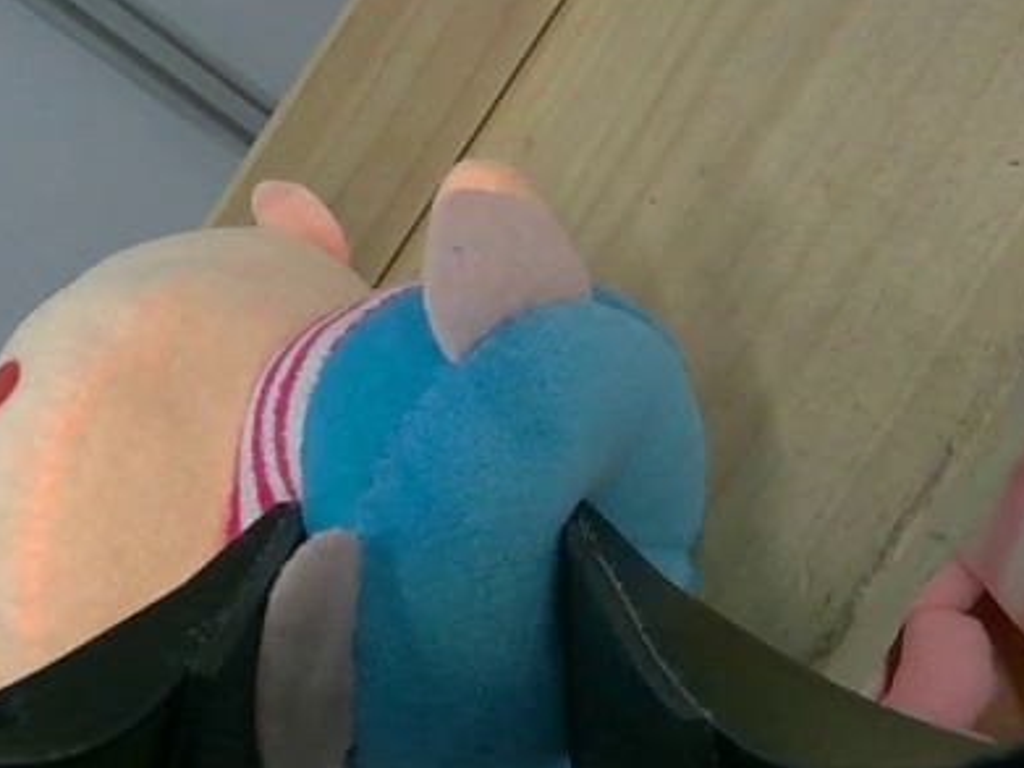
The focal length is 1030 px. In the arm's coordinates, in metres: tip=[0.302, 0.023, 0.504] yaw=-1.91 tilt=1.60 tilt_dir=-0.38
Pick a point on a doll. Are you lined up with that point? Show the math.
Doll: pixel (477, 525)
Where the gripper would land if lowered vertically: (430, 526)
Error right in the picture ≈ 0.019 m
Error up in the picture ≈ -0.015 m
Picture right, in the arm's axes = (cos(yaw), sin(yaw)) = (cos(-1.91), sin(-1.91)) = (-0.333, -0.943)
Picture up, in the arm's axes = (-sin(yaw), cos(yaw)) = (0.943, -0.333)
Move = error right × picture right + error up × picture up = 0.019 × (-0.333, -0.943) + (-0.015) × (0.943, -0.333) = (-0.020, -0.013) m
Target = tip + move = (0.302, 0.023) + (-0.020, -0.013) = (0.282, 0.010) m
Distance to move = √((-0.020)² + (-0.013)²) = 0.024 m
Lined up (within 0.02 m)? 0.024 ≥ 0.02, so no
